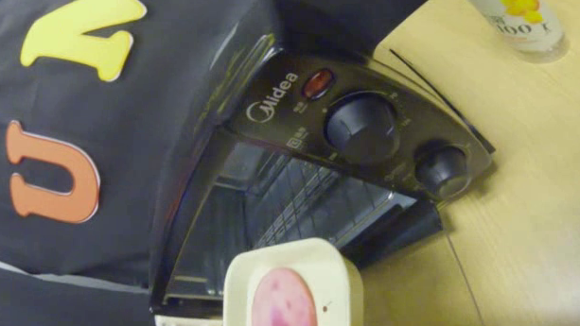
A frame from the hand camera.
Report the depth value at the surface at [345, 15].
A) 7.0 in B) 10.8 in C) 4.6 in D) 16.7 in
D
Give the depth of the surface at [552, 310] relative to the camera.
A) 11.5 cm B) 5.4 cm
A
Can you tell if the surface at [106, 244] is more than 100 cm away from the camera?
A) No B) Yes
A
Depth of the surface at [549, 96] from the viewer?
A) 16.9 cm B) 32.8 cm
A
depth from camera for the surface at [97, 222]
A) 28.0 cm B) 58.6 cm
B
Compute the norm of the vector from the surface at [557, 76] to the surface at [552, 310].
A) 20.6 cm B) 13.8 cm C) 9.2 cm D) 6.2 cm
A
